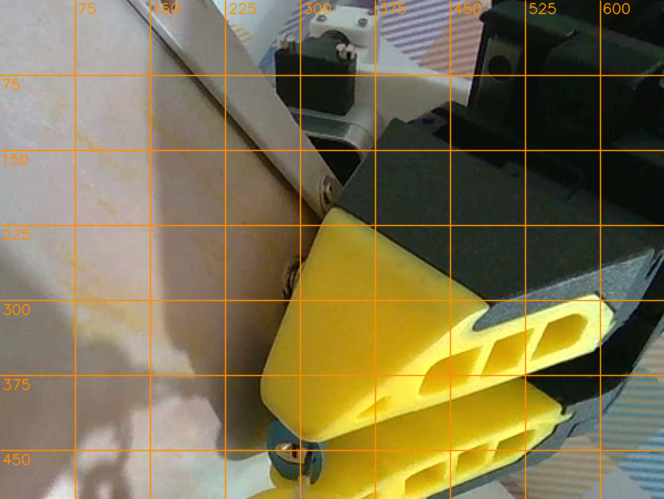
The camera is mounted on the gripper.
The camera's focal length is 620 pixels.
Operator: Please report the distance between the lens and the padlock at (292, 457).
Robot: Maybe 116 mm.
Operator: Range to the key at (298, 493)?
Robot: The camera is 87 mm from the key at (298, 493).
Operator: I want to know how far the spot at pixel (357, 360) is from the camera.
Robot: 105 mm or so.
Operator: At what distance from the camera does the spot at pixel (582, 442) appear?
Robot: The camera is 627 mm from the spot at pixel (582, 442).
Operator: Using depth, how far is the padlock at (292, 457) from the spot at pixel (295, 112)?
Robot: Around 104 mm, point to point.
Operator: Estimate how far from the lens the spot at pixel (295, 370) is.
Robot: That's 111 mm.
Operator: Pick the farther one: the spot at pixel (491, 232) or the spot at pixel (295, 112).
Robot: I'd go with the spot at pixel (295, 112).
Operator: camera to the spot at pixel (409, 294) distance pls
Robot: Roughly 104 mm from the viewpoint.
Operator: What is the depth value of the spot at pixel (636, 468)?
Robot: That's 606 mm.
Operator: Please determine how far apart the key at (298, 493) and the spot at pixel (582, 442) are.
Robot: Just about 621 mm.
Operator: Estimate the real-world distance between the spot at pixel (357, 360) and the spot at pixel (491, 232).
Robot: 33 mm or so.
